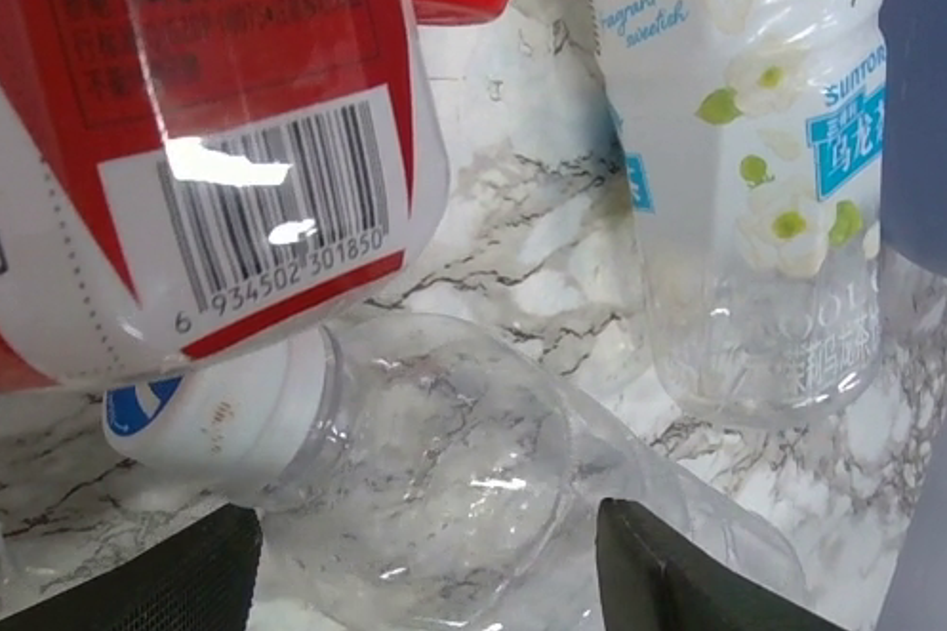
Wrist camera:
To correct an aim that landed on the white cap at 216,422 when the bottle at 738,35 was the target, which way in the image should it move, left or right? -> right
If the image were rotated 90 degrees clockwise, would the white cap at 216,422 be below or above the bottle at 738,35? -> above
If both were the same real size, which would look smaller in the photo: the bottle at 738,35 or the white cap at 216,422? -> the bottle
